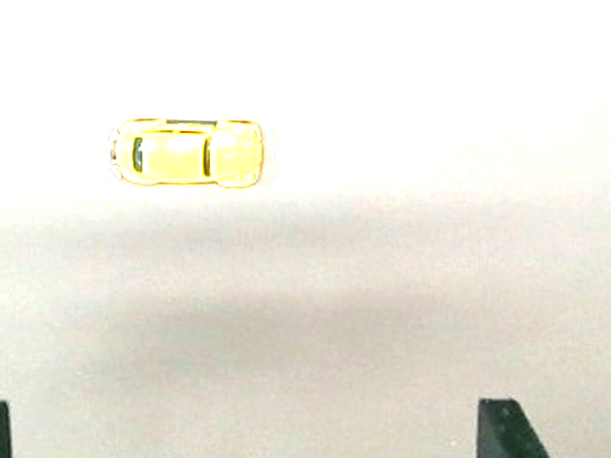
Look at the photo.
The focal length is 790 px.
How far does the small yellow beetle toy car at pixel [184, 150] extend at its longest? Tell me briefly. Around 108 mm long.
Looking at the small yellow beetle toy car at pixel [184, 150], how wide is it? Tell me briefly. The small yellow beetle toy car at pixel [184, 150]: about 47 mm.
